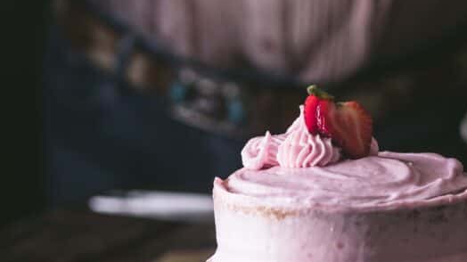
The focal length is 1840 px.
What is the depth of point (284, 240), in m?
0.898
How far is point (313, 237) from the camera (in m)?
0.892
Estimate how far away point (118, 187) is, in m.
1.634
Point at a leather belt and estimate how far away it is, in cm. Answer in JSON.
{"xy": [257, 94], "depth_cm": 152.3}
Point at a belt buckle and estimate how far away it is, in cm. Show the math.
Pixel: (208, 102)
Edges: (169, 84), (245, 120)
Apparent size = √((245 - 169)² + (120 - 84)²) = 84 px
Actual size ≈ 6.9 cm
Depth = focal length · actual size / apparent size = 1840 · 6.9 / 84 = 151.1 cm
